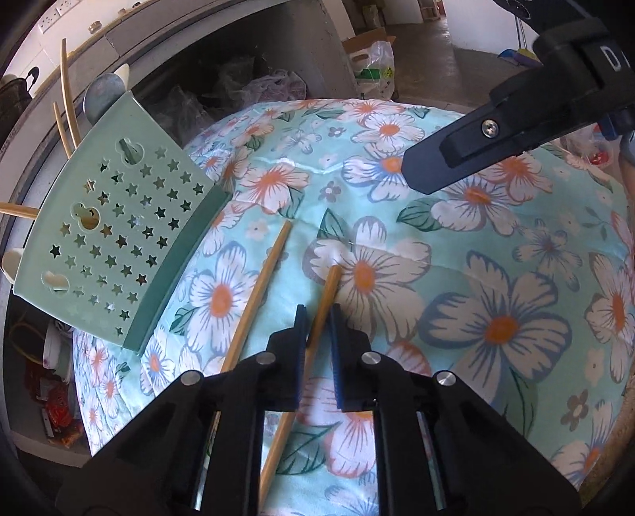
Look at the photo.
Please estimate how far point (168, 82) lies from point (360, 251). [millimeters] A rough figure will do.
About 646 millimetres.
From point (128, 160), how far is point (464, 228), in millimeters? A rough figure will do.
About 227 millimetres.
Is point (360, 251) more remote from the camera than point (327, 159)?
Nope.
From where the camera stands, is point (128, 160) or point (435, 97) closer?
Point (128, 160).
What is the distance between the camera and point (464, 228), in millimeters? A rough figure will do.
About 116 millimetres.
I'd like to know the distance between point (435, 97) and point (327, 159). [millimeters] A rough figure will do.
About 1296 millimetres.
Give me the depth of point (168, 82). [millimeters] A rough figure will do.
About 409 millimetres.
